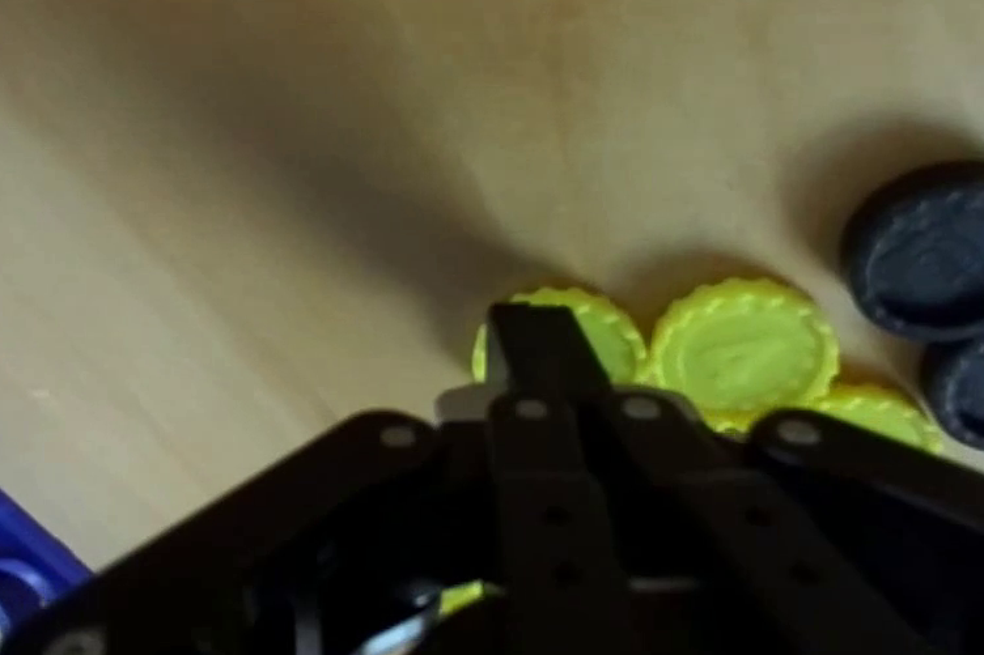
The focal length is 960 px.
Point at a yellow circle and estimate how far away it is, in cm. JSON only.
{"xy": [890, 404], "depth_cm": 17.1}
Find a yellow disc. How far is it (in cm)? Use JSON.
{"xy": [745, 352], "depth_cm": 16.8}
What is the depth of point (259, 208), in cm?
17.2
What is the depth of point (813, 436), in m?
0.118
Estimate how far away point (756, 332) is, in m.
0.166
